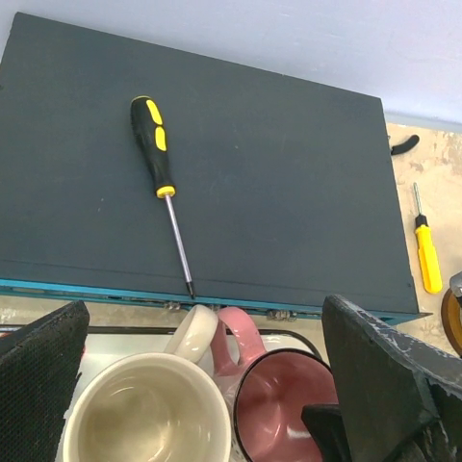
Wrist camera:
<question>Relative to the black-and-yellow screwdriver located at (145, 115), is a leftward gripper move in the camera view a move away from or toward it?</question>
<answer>toward</answer>
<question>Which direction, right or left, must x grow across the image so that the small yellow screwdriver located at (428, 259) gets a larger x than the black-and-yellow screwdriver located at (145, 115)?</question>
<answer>right</answer>
